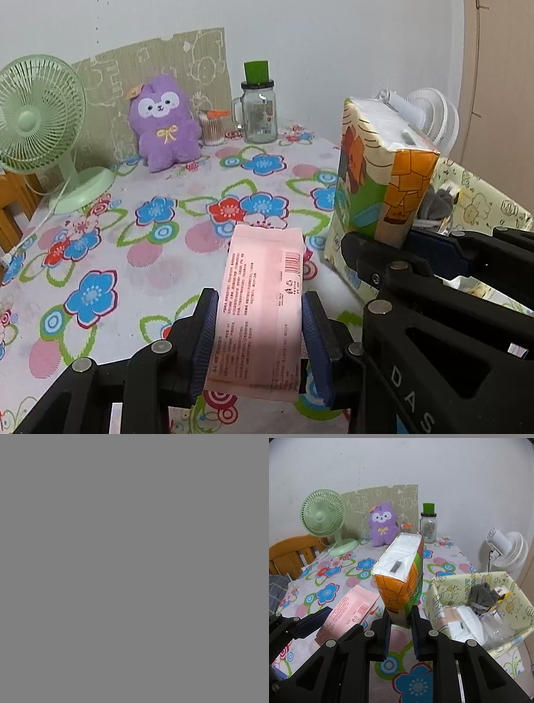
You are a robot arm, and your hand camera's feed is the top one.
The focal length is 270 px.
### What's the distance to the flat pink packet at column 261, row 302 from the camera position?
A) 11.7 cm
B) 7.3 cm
A

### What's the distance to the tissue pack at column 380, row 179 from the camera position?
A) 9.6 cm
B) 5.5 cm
A

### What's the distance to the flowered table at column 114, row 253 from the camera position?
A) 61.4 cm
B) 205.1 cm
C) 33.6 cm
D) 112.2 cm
C

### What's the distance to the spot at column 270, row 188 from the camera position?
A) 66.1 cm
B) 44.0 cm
B

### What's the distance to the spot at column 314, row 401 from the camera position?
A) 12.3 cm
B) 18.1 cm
B

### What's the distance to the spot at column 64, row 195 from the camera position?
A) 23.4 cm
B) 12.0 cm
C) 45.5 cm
C

